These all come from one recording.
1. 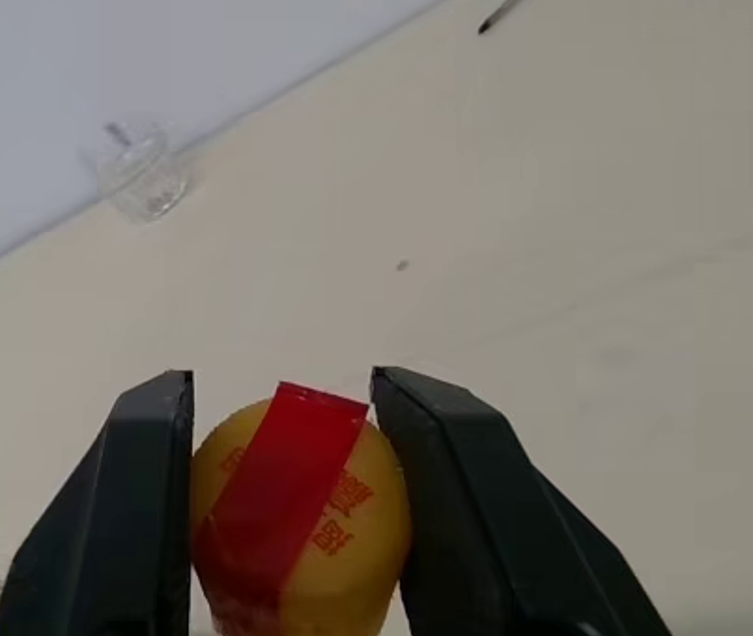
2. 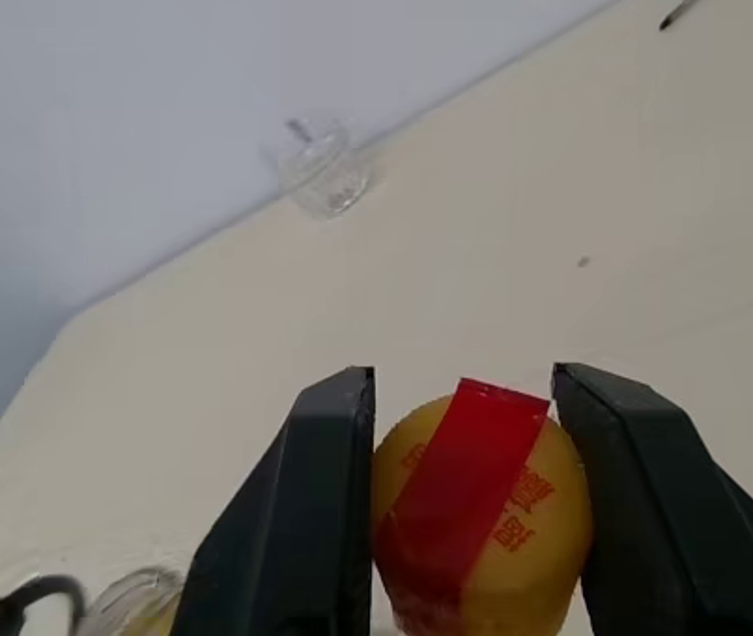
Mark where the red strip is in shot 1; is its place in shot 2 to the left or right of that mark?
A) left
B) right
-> B) right
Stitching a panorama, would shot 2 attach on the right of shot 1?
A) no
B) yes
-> A) no
